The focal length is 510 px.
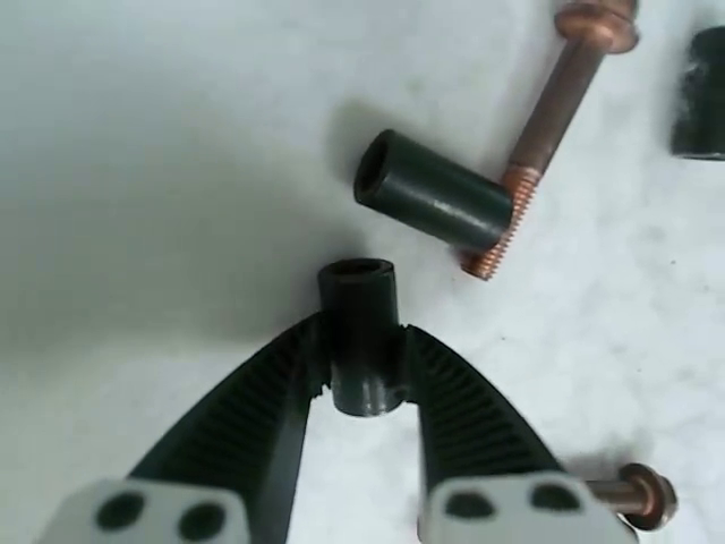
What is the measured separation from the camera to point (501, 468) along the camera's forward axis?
3.34 inches

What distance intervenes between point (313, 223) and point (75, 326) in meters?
0.06

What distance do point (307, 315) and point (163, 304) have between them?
0.03 metres

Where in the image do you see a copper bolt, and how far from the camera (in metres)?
(563,108), 0.137 metres

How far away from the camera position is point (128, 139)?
10.9cm

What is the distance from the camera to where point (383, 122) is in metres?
0.13

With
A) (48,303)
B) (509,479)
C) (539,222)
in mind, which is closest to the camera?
(509,479)

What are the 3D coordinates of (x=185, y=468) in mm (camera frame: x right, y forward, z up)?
(-31, 85, -32)

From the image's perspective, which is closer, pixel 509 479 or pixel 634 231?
pixel 509 479

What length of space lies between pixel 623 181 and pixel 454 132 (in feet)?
0.20

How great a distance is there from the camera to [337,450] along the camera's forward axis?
139 mm

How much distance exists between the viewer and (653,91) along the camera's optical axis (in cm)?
15.7

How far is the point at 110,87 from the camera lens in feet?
0.35

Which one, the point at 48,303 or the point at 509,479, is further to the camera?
the point at 48,303

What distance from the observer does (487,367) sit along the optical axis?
0.15 m

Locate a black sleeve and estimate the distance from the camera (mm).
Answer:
[361,329], 121 mm

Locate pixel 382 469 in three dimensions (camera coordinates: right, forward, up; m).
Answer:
(0.003, 0.144, -0.056)

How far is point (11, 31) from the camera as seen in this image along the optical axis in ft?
0.32
